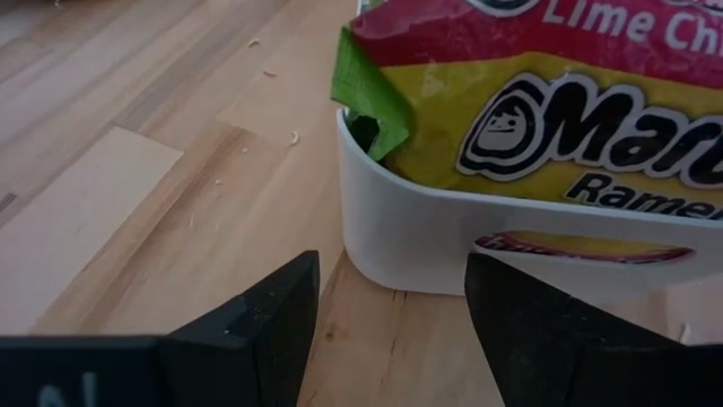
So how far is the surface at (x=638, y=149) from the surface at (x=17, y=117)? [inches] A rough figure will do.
10
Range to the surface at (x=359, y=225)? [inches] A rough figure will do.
4
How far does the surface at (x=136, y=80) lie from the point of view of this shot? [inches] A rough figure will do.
8
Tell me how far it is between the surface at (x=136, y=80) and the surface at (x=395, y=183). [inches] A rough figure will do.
8
